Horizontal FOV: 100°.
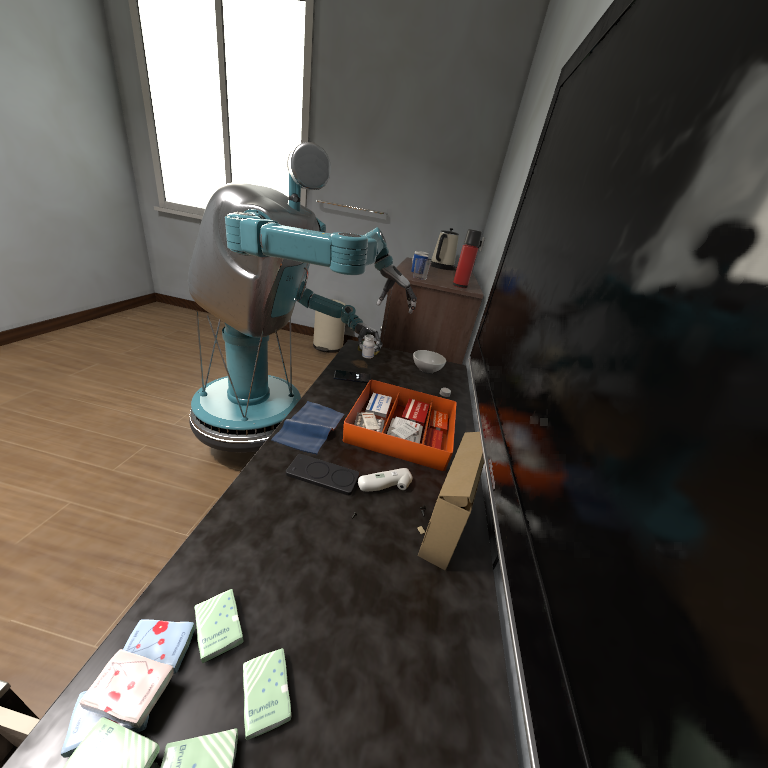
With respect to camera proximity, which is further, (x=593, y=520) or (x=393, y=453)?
(x=393, y=453)

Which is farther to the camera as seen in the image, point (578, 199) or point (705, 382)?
point (578, 199)

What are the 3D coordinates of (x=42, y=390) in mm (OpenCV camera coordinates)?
(-1739, 33, 1635)

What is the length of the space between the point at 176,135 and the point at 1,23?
0.814 metres

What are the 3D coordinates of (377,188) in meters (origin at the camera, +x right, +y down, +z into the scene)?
(-0.045, -1.366, 2.244)

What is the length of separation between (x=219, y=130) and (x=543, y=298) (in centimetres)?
280.3

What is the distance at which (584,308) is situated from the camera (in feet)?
1.064

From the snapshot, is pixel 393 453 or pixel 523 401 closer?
pixel 523 401

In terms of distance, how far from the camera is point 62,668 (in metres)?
0.777

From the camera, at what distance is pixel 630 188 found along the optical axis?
291 millimetres

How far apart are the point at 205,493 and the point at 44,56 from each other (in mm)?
2658

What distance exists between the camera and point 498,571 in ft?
2.221

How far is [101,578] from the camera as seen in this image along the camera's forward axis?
37.58 inches

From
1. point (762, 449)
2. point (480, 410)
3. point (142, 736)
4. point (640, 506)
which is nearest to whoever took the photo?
point (762, 449)

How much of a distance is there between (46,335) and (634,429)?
3065mm

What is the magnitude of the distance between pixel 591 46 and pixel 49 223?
291.5 cm

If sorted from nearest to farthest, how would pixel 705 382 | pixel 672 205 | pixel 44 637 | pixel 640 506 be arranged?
pixel 705 382 < pixel 640 506 < pixel 672 205 < pixel 44 637

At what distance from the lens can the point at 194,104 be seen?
2.202m

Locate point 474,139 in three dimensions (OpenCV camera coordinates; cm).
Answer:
(57.2, -154.6, 203.0)

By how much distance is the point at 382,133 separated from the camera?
209.8 centimetres

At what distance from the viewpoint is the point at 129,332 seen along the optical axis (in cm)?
233.5

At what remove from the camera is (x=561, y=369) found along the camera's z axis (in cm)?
34.4

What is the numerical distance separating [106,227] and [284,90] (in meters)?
1.617
